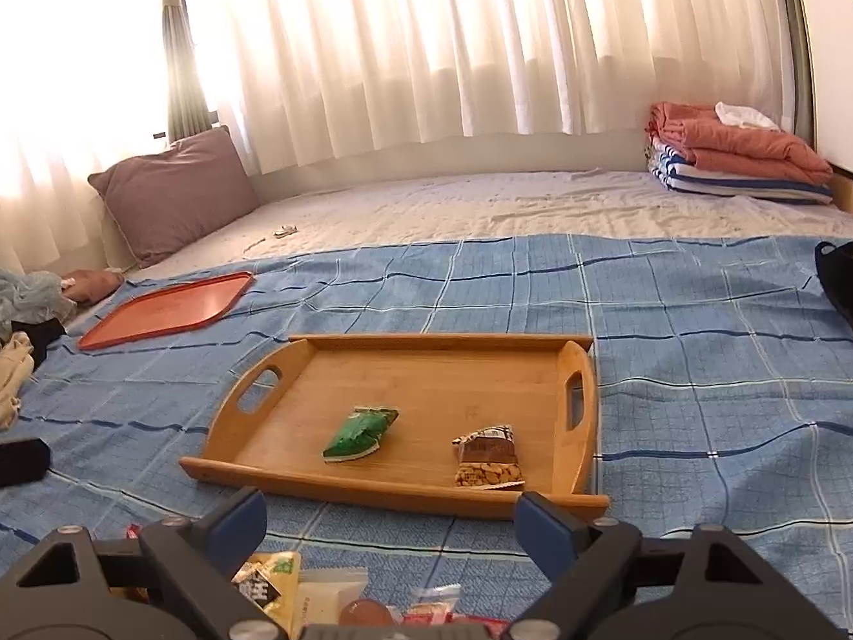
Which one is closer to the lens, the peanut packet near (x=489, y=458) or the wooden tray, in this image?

The peanut packet.

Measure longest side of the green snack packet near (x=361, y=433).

Approximately 6.3 centimeters.

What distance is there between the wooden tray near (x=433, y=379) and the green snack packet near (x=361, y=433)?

Approximately 12.5 centimeters.

